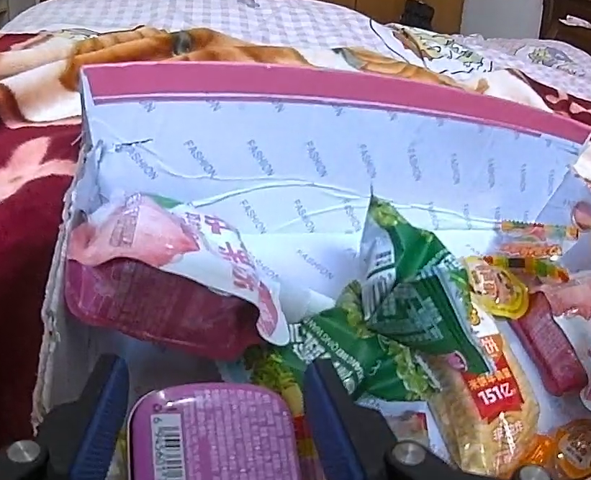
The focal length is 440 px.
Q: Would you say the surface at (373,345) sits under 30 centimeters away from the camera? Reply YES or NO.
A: YES
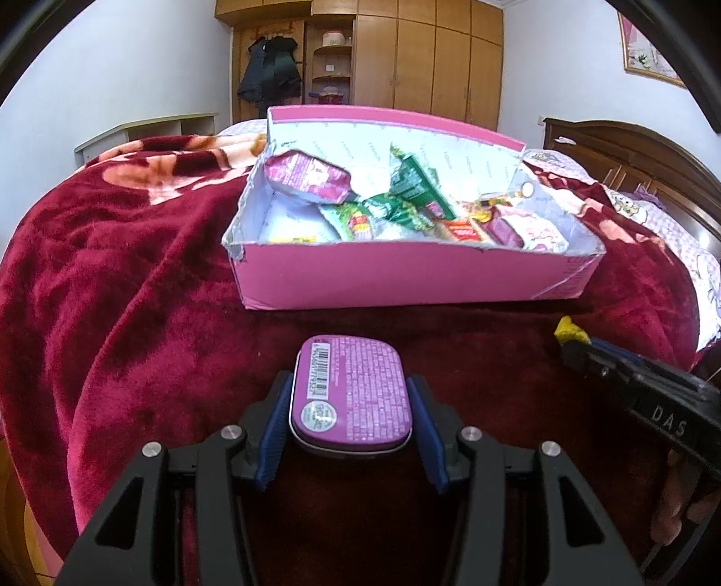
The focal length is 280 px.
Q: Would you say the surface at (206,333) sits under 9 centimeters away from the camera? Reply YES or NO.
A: NO
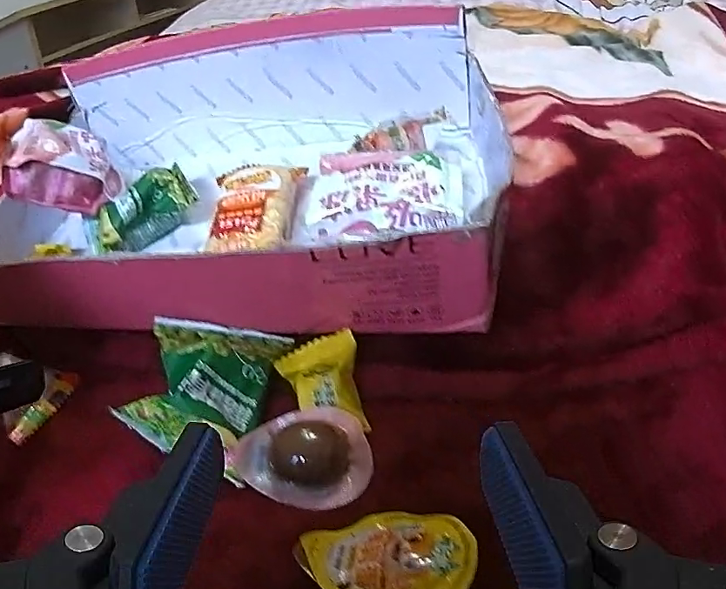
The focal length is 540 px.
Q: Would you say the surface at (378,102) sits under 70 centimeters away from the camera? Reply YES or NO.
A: YES
